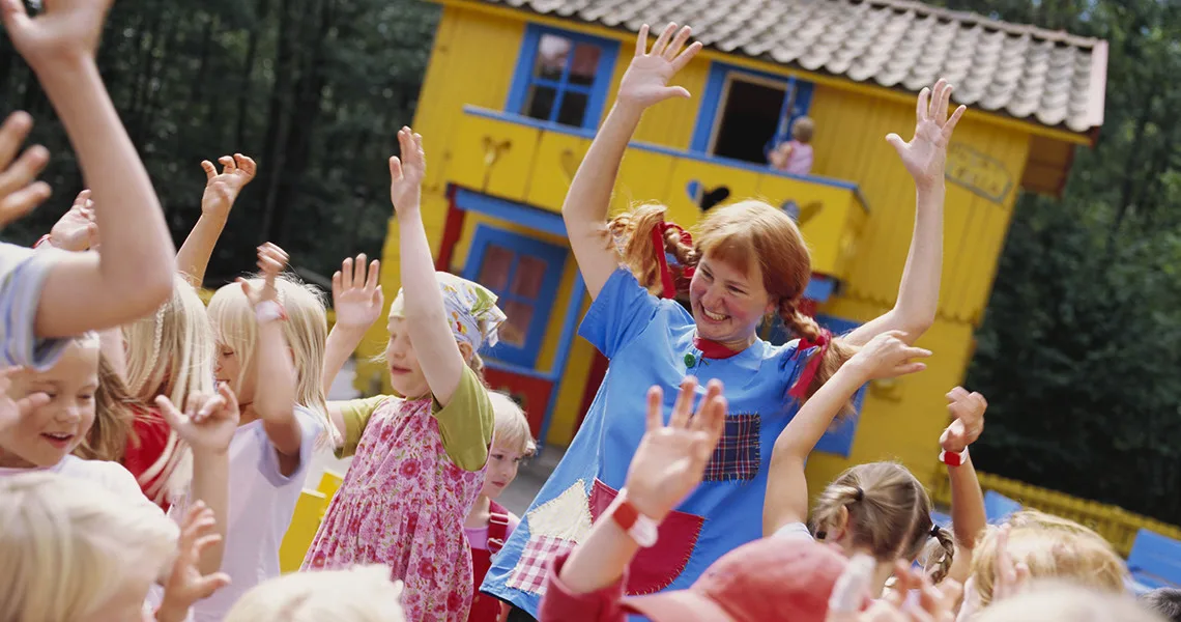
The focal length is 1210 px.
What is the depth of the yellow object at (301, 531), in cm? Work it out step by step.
Edge pixels: (317, 491), (283, 573)
True size ≈ 26.5 cm
Size in the image = √((317 − 283)² + (573 − 491)²) = 89 px
Distance = focal length × true size / size in the image = 1210 × 26.5 / 89 = 360.3 cm
